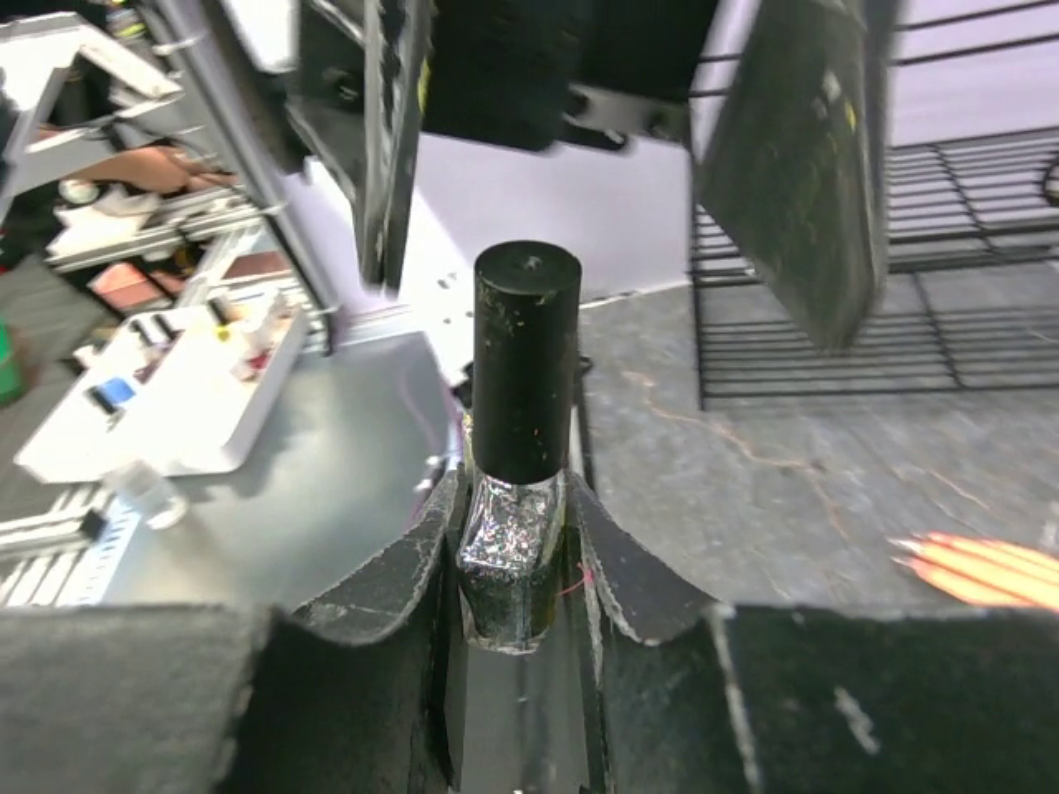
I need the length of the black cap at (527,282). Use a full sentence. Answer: Tip to tip, the black cap at (527,282) measures about 3.6 centimetres.
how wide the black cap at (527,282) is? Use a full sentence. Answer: A grasp on the black cap at (527,282) requires a jaw opening of about 1.4 centimetres.
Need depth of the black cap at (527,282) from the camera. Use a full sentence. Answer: The depth at the black cap at (527,282) is 8.2 centimetres.
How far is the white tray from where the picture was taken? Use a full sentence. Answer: The camera is separated from the white tray by 71.1 centimetres.
